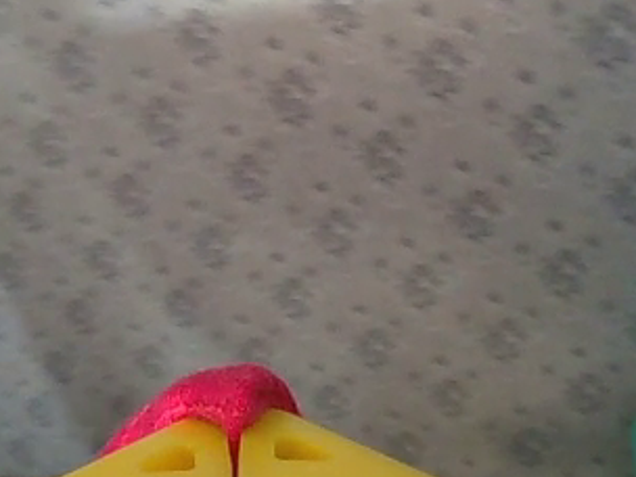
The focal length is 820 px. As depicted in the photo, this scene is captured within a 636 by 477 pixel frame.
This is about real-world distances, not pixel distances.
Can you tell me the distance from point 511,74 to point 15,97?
41.1 centimetres

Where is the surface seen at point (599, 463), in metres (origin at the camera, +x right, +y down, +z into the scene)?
(0.250, 0.199, 0.792)

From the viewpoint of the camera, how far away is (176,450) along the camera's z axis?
0.275ft

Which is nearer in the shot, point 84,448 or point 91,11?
point 91,11

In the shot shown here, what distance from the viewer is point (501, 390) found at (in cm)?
76.6

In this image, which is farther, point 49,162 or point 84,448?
point 84,448

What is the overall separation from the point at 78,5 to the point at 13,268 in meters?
0.307

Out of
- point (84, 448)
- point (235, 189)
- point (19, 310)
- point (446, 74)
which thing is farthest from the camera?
point (84, 448)

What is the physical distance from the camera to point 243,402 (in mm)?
90

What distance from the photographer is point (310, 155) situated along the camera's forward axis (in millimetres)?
662

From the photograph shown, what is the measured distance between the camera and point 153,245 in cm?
74.9

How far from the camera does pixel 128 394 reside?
0.874 metres

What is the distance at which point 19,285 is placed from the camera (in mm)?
814

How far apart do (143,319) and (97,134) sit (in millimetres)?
206

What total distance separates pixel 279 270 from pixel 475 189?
0.191 meters

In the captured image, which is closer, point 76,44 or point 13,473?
point 76,44

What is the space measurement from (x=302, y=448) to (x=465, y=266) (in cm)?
62.4

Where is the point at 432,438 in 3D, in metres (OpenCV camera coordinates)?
(0.105, 0.187, 0.818)

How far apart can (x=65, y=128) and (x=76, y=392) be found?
33.4 centimetres

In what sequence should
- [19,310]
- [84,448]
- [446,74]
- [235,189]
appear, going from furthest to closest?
[84,448], [19,310], [235,189], [446,74]

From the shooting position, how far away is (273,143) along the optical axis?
66.2 centimetres

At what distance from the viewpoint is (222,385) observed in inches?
3.65

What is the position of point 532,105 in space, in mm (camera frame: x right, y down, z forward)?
(153, -97, 603)
